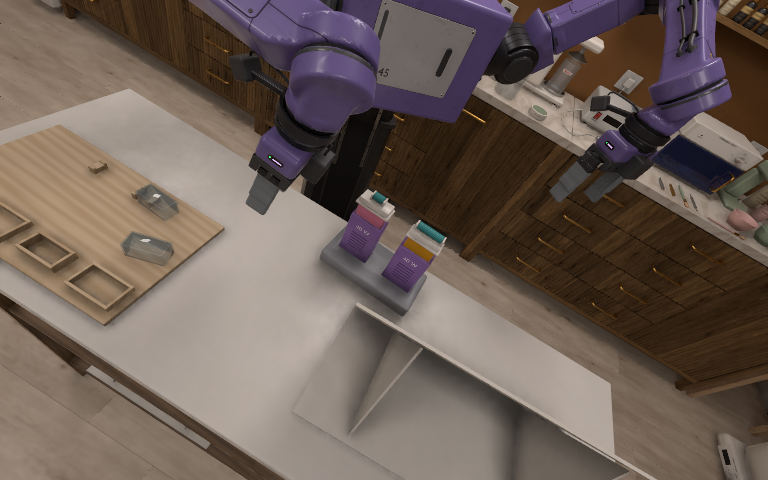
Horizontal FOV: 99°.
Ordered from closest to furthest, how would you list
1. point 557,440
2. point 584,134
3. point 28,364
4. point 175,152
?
point 557,440
point 175,152
point 28,364
point 584,134

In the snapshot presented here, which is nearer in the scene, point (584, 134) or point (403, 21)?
point (403, 21)

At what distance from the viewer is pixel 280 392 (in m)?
0.467

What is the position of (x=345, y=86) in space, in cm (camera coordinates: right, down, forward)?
(-3.3, -13.2, 28.6)

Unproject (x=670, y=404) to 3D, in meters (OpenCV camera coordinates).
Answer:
(1.576, 0.905, 1.821)

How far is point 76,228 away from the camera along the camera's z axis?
0.501 m

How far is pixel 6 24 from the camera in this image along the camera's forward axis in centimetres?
187.1

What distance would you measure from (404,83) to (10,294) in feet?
2.352

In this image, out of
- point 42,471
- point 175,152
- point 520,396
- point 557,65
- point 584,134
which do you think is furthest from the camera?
point 557,65

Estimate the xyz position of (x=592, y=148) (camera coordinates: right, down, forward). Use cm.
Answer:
(34.8, -15.3, 55.2)

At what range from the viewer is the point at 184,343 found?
46.4 cm

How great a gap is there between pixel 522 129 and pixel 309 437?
4.485 ft

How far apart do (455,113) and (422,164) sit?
0.895 metres

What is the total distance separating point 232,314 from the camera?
509 mm

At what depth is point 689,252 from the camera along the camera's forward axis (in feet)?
4.625

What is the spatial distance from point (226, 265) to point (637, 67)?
76.99 inches

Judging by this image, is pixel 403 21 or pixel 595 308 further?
pixel 595 308

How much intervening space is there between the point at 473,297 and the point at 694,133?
1.171 meters

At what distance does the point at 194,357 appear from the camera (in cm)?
45.8

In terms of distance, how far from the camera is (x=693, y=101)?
1.469 ft

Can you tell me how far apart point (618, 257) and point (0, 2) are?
3.712 m

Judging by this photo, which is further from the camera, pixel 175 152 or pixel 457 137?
pixel 457 137

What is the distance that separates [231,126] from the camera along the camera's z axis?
1.983 m
